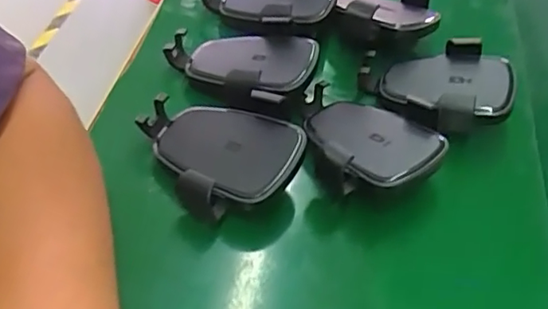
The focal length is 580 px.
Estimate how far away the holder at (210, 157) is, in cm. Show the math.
Edges: (135, 119), (303, 156)
Actual size ≈ 11.8 cm
Apparent size = √((303 - 135)² + (156 - 119)²) = 172 px
Distance from the camera = focal length · actual size / apparent size = 580 · 11.8 / 172 = 39.8 cm
